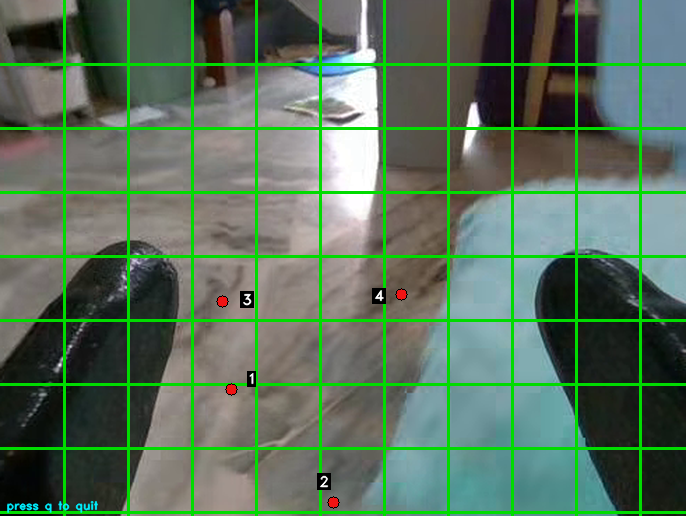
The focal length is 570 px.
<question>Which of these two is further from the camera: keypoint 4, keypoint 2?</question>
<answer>keypoint 4</answer>
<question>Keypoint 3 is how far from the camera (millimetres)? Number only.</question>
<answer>1021</answer>
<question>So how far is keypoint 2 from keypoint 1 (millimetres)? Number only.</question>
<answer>239</answer>
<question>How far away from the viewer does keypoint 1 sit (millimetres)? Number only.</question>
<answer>845</answer>
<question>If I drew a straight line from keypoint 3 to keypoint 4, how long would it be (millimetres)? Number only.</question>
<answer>321</answer>
